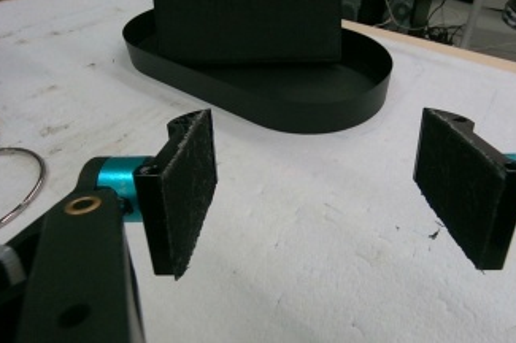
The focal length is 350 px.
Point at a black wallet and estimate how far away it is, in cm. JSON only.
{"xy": [245, 13], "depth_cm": 33.8}
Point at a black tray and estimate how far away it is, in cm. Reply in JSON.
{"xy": [310, 89], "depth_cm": 32.6}
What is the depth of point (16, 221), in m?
0.21
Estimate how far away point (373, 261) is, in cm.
18.9
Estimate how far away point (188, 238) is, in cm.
9.4
